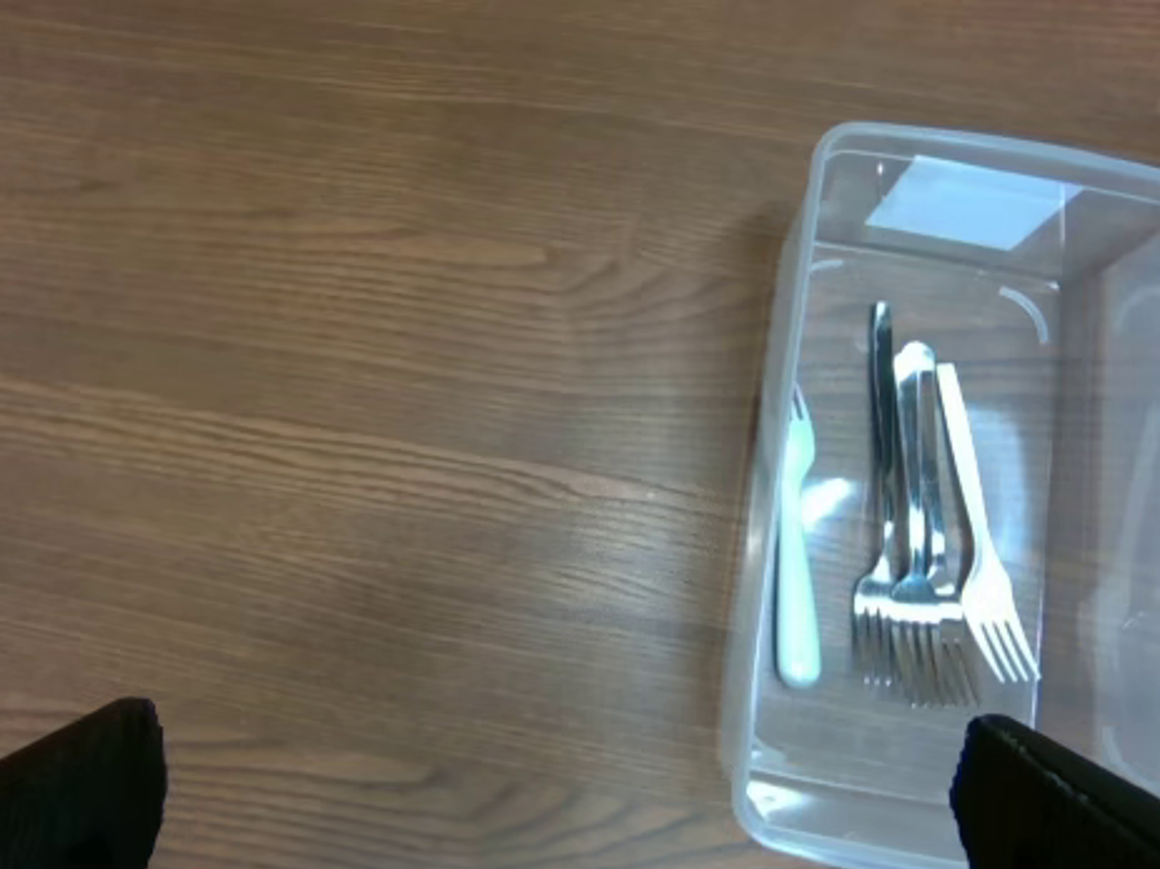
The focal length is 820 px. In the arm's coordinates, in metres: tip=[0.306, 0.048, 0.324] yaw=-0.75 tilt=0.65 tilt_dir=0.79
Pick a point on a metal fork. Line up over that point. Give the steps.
Metal fork: at (925, 609)
Spot straight below the gripper: (546, 642)
Error right in the image ≈ 0.194 m
Error up in the image ≈ 0.018 m
Image right, in the arm's axes = (cos(yaw), sin(yaw)) = (cos(-0.75), sin(-0.75)) = (0.732, -0.682)
Image up, in the arm's axes = (-sin(yaw), cos(yaw)) = (0.682, 0.732)
Move = error right * image right + error up * image up = 0.194 * (0.732, -0.682) + 0.018 * (0.682, 0.732) = (0.154, -0.119) m
New position = tip + move = (0.306, 0.048) + (0.154, -0.119) = (0.460, -0.071) m
Length of the move = sqrt(0.154^2 + (-0.119)^2) = 0.195 m
Lined up already (within 0.02 m)? 0.195 >= 0.02, so no
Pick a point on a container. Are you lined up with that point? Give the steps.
Container: at (1038, 251)
Spot straight below the gripper: (546, 642)
Error right in the image ≈ 0.261 m
Error up in the image ≈ 0.206 m
Image right, in the arm's axes = (cos(yaw), sin(yaw)) = (cos(-0.75), sin(-0.75)) = (0.732, -0.682)
Image up, in the arm's axes = (-sin(yaw), cos(yaw)) = (0.682, 0.732)
Move = error right * image right + error up * image up = 0.261 * (0.732, -0.682) + 0.206 * (0.682, 0.732) = (0.332, -0.027) m
New position = tip + move = (0.306, 0.048) + (0.332, -0.027) = (0.638, 0.021) m
Length of the move = sqrt(0.332^2 + (-0.027)^2) = 0.333 m
Lined up (within 0.02 m)? 0.333 >= 0.02, so no
